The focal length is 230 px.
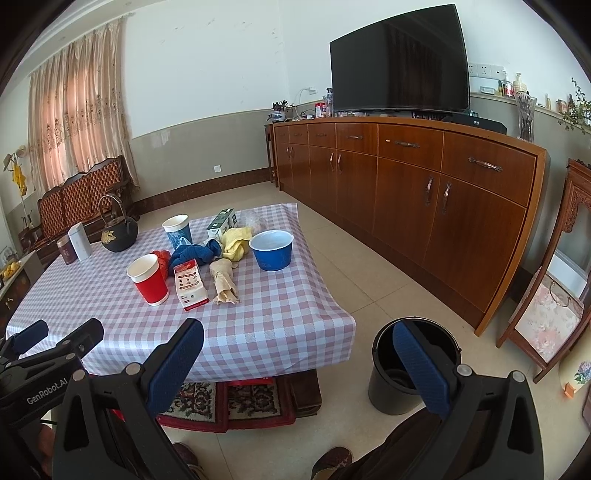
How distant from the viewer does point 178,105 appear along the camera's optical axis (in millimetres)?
1987

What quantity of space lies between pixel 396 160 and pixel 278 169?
5.494ft

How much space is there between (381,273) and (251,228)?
0.847 meters

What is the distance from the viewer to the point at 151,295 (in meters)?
0.351

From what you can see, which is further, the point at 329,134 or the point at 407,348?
the point at 329,134

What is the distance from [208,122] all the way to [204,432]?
9.388ft

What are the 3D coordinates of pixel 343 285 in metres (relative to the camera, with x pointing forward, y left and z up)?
(1.073, -0.218, -0.151)

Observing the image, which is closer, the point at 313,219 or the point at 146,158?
the point at 313,219

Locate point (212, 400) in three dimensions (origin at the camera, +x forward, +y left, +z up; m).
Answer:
(0.507, 0.239, -0.408)

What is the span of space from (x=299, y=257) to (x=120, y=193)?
8.039 ft

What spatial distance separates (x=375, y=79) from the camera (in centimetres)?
108.8

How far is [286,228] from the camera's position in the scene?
58.8 centimetres

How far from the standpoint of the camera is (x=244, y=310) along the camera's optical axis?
351 millimetres

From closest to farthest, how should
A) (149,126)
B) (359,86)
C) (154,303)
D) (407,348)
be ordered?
(407,348)
(154,303)
(359,86)
(149,126)

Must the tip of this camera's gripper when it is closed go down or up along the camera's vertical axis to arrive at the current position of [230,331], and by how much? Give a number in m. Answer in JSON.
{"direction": "down", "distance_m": 0.079}

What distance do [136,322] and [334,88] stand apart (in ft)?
6.430

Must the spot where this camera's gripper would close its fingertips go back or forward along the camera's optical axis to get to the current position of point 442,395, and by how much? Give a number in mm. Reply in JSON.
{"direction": "back", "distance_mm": 72}

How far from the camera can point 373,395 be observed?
0.552m

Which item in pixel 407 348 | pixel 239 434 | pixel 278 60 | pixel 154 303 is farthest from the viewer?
pixel 278 60

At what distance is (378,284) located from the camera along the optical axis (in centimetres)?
105.3

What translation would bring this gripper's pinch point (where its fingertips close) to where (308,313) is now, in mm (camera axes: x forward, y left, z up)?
(205, -15, -52)

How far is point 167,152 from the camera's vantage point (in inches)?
86.85

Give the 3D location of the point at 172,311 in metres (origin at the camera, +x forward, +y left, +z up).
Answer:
(0.354, 0.225, -0.102)

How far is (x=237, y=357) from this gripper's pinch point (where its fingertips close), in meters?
0.241

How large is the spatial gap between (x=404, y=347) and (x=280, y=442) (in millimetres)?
643

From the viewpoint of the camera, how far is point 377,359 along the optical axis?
469mm

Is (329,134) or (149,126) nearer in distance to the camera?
(329,134)
